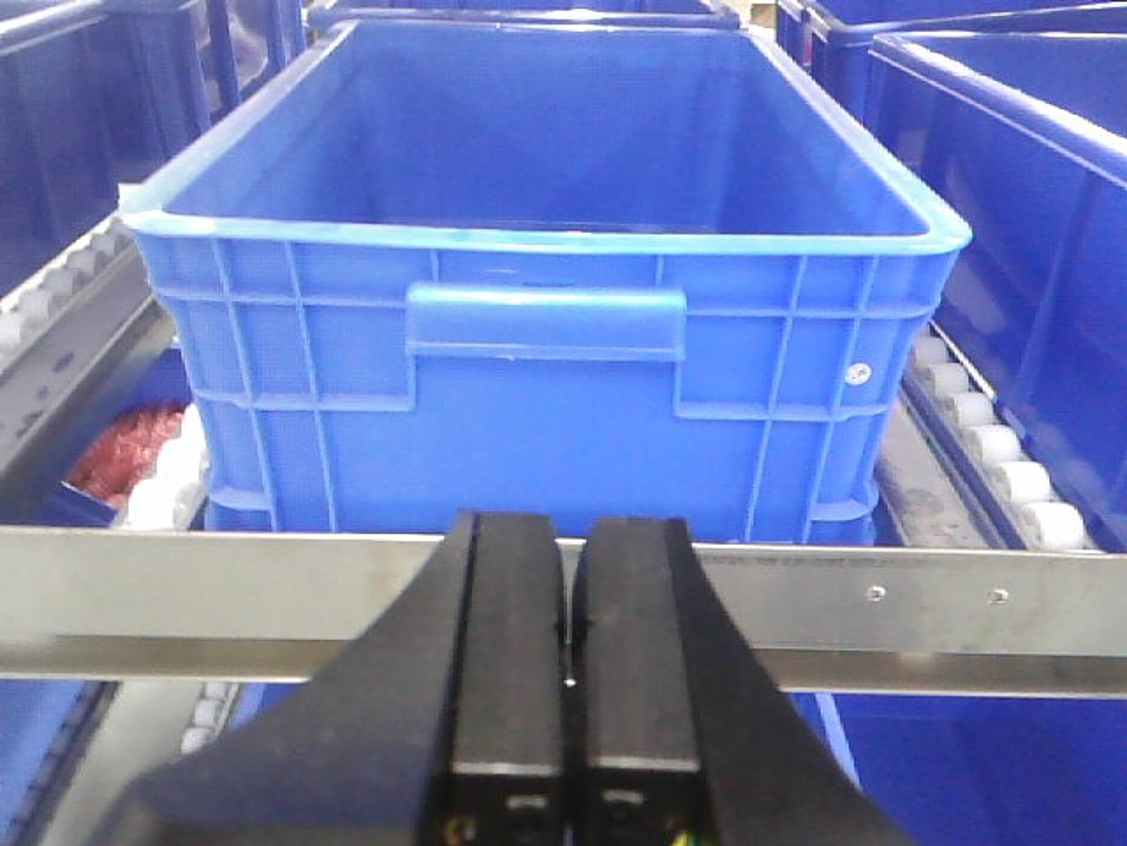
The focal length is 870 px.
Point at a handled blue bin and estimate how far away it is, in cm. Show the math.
Position in the image: (545, 300)
Edges: (149, 271), (939, 288)
Span in pixels = √((939 − 149)² + (288 − 271)²) = 790 px
True span ≈ 30.2 cm
Distance = focal length × true span / span in pixels = 870 × 30.2 / 790 = 33.3 cm
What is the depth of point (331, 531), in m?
0.40
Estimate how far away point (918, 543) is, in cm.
39.2
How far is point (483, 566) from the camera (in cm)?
10.7
